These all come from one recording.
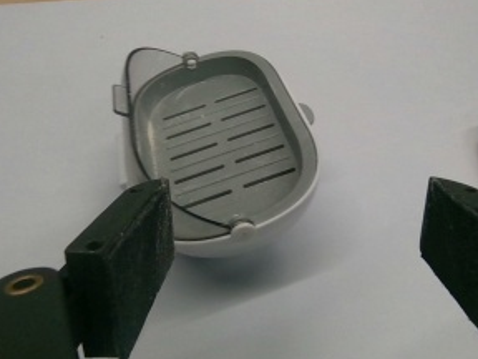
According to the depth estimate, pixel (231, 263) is 17.8 centimetres from the camera.
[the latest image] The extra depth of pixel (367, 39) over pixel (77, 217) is 14.9 centimetres.
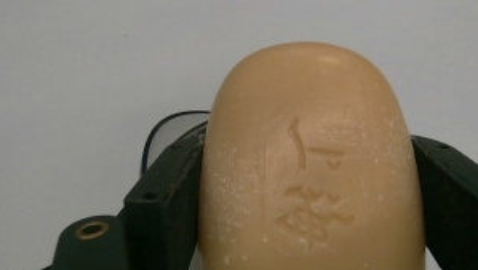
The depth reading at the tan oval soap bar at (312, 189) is 7.2 centimetres.
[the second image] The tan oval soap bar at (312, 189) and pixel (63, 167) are 18.2 centimetres apart.
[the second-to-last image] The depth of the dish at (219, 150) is 18.4 centimetres.
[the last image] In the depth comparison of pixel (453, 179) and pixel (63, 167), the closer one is pixel (453, 179).
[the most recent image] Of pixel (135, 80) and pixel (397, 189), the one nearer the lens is pixel (397, 189).
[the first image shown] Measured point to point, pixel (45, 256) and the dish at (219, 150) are 9.8 centimetres apart.
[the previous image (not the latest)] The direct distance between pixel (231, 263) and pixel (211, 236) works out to 4.4 centimetres.
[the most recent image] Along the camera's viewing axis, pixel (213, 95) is 23.6 centimetres out.
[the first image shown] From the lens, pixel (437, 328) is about 16.0 centimetres away.
